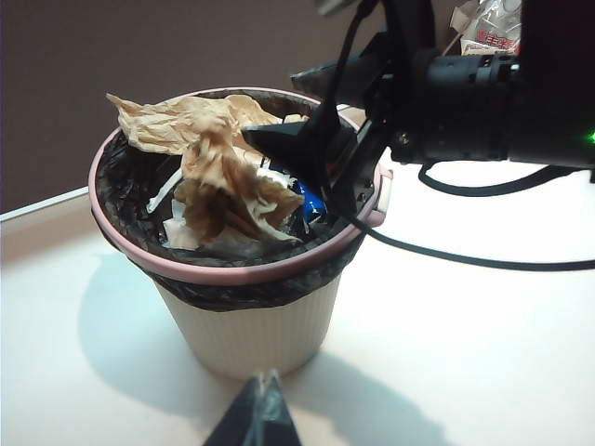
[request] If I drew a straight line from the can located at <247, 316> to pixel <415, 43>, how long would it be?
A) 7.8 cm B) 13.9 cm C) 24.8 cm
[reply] C)
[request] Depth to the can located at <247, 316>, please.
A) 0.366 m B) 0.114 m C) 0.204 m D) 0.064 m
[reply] A)
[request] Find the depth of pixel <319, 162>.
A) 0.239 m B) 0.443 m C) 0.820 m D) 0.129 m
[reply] A)
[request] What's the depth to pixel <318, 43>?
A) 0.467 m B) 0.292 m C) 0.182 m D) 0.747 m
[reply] D)
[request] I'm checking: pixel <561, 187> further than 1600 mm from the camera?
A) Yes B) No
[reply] B)
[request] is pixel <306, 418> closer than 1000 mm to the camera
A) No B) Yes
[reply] B)
